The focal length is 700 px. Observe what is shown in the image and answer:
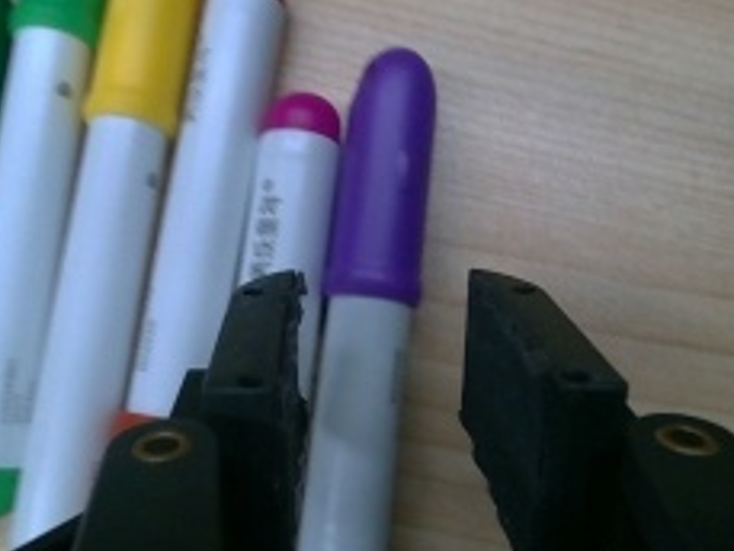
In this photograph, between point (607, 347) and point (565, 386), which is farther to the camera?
point (607, 347)

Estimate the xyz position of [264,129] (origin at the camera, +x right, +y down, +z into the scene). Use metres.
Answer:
(-0.019, -0.027, 0.128)

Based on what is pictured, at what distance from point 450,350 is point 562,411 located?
0.197ft

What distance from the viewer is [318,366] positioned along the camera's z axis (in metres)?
0.124

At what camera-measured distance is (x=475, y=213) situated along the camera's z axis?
136mm

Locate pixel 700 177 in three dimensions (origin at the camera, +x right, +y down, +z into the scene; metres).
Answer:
(0.064, -0.019, 0.138)

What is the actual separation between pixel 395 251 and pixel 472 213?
0.024 meters

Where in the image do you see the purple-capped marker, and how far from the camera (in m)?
(376, 197), 0.122 m

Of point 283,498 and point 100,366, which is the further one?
point 100,366

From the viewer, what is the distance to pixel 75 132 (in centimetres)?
12.8

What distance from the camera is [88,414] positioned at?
0.382ft

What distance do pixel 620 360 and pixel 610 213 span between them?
28 millimetres

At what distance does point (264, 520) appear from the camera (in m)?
0.073

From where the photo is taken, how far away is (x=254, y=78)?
0.129 meters

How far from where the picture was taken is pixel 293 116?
0.414 feet

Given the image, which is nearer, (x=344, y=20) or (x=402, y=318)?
(x=402, y=318)

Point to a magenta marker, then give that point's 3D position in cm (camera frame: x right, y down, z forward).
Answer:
(296, 184), at (-1.3, -1.6, 12.3)

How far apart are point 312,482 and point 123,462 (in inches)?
2.20

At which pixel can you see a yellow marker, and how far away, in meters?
(129, 88), 0.125 meters

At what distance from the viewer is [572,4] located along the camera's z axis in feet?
0.476
